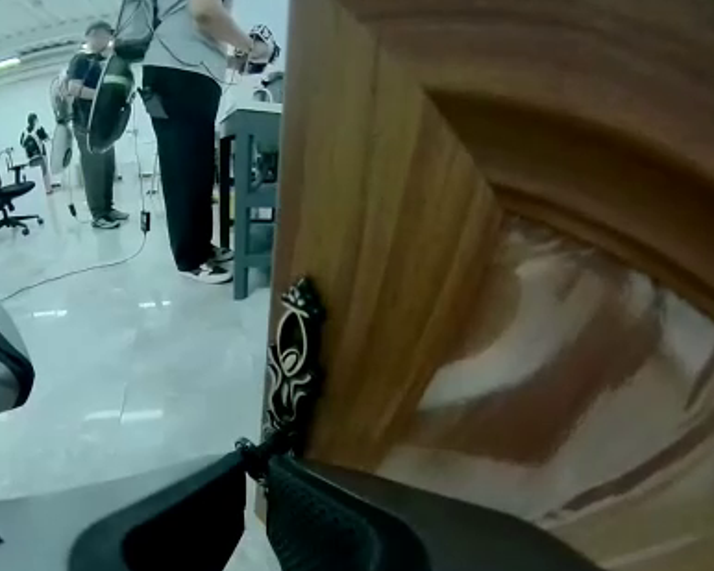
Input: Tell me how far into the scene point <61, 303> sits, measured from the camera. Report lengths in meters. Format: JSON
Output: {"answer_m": 0.785}
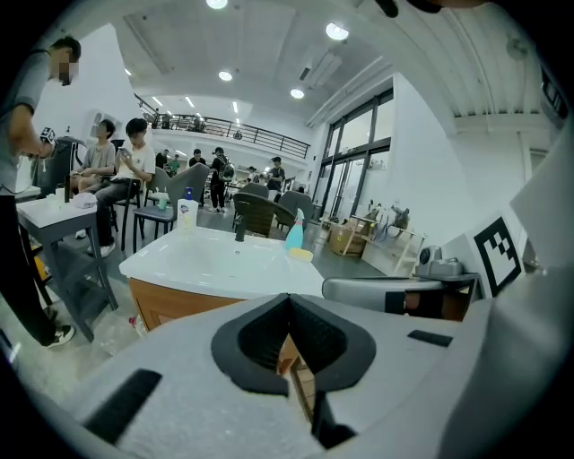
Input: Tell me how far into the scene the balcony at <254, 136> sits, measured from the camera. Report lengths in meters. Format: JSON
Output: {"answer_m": 5.060}
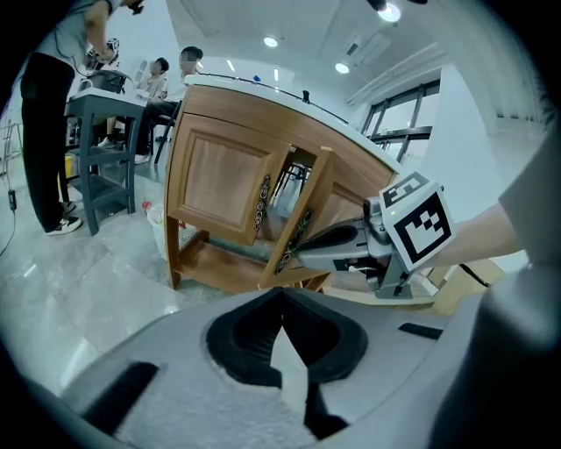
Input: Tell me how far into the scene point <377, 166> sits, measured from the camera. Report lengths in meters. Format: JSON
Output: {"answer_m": 0.277}
